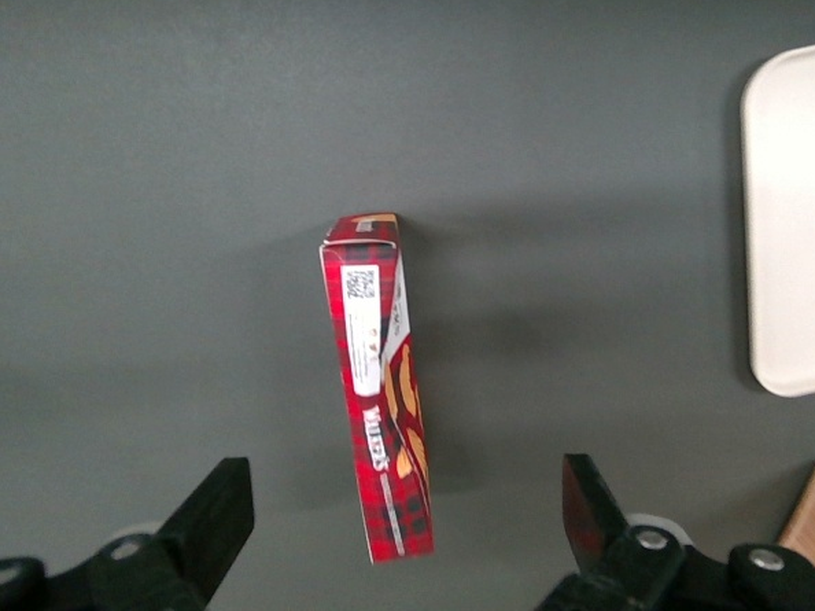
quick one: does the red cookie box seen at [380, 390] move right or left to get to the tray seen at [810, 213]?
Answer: Right
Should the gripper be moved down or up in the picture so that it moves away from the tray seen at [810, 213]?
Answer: Down
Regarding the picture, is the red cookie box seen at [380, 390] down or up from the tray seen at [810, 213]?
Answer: Down
